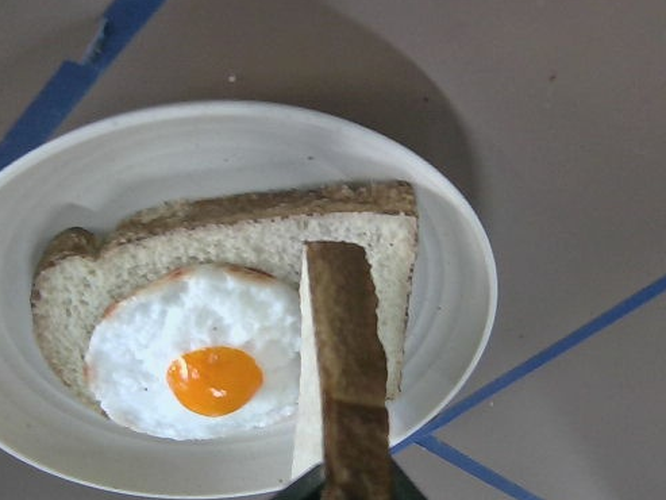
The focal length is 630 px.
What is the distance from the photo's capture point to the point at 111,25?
16.9 centimetres

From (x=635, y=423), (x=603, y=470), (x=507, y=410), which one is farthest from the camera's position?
(x=603, y=470)

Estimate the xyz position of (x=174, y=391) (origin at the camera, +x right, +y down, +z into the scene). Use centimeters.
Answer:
(-5.8, 5.2, 22.7)

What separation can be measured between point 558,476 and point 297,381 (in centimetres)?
22.9

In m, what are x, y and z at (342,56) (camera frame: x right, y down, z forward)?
(0.003, -0.058, 0.188)

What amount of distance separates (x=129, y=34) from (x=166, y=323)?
0.308ft

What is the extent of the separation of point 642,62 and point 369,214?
0.101m

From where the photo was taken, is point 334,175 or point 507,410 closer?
point 334,175

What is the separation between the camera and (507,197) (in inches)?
9.27

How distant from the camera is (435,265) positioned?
0.781 feet

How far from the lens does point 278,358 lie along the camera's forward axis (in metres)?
0.228

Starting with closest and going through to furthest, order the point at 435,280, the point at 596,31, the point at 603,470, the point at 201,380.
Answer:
the point at 596,31 → the point at 201,380 → the point at 435,280 → the point at 603,470

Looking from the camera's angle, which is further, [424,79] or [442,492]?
[442,492]

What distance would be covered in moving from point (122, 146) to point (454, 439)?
0.244m

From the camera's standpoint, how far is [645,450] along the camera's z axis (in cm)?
38.5

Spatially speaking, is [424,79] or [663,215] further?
[663,215]

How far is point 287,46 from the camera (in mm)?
183

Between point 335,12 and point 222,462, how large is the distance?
20.3 centimetres

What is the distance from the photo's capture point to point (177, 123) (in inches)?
6.99

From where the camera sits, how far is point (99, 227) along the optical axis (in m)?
0.204

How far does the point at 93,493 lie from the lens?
32.0cm

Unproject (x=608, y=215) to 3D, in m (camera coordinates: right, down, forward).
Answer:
(0.107, -0.013, 0.250)

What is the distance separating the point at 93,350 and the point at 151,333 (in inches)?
0.95
